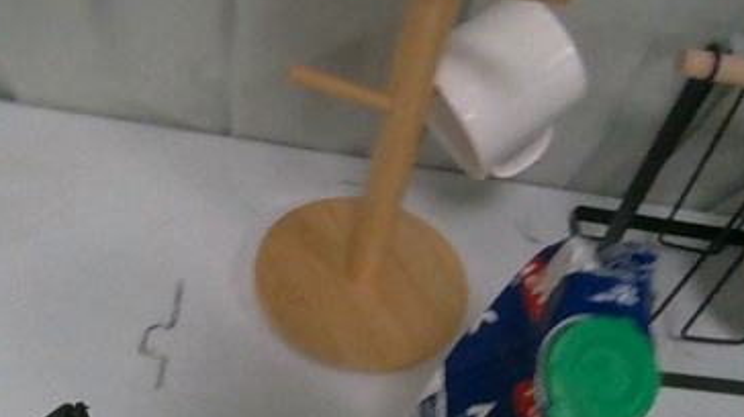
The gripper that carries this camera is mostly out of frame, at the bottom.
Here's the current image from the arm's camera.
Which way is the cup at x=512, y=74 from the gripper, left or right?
Right.
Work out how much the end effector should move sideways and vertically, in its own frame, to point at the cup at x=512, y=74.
2.9 in to the right, 2.1 in down.
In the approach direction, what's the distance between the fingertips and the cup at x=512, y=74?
Roughly 11.5 in.
